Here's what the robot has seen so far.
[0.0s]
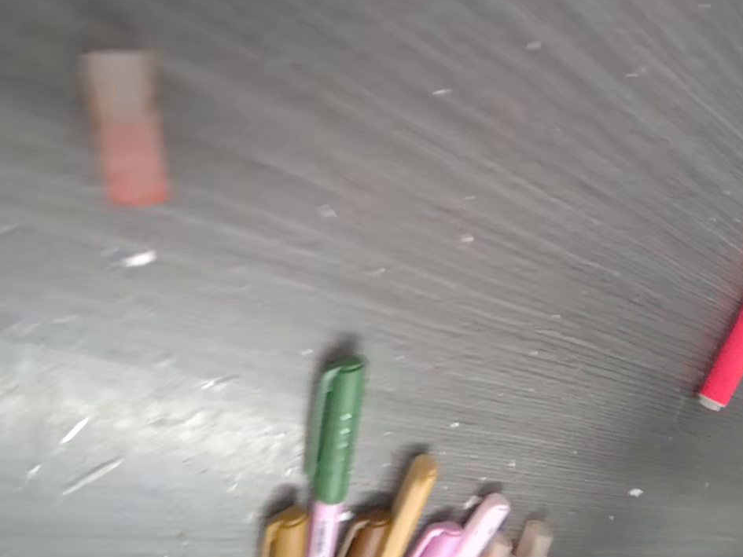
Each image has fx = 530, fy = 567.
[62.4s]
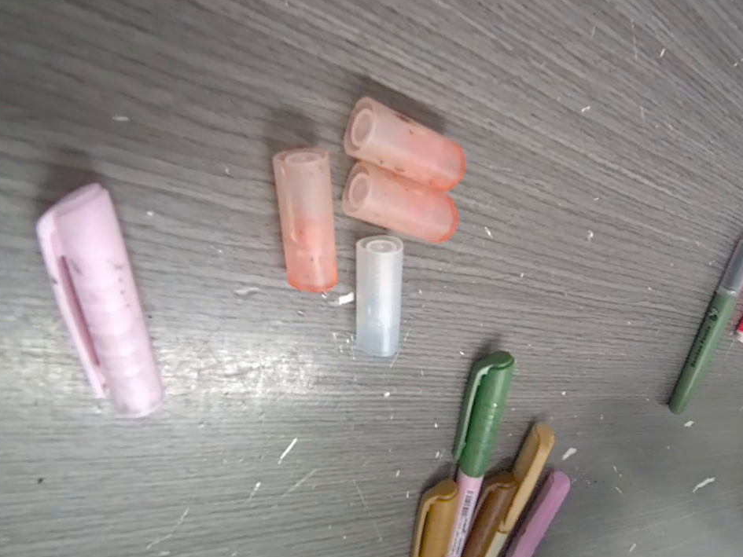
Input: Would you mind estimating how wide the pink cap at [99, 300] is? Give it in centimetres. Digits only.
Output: 2.1
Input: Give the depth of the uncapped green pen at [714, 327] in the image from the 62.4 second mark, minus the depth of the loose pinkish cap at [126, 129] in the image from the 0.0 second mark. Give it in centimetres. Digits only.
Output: 18.1
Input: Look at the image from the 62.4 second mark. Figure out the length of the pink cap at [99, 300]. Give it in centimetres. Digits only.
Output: 5.7
